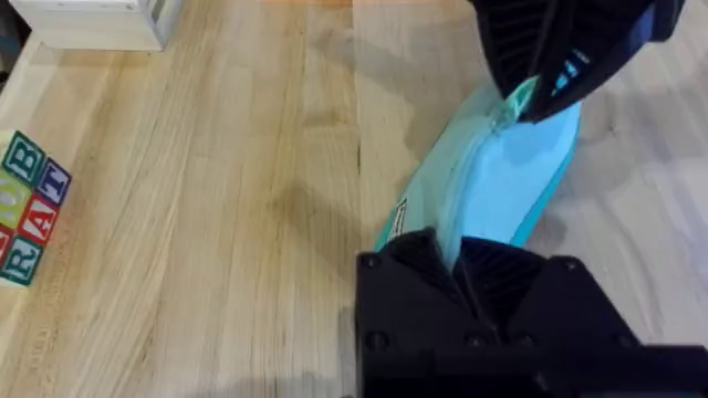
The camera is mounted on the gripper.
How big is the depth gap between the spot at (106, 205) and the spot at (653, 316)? By about 4 centimetres.
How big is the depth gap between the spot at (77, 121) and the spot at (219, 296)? By about 7 centimetres.
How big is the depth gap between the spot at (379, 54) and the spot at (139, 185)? By about 6 centimetres.
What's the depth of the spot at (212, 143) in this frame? Around 33 centimetres.
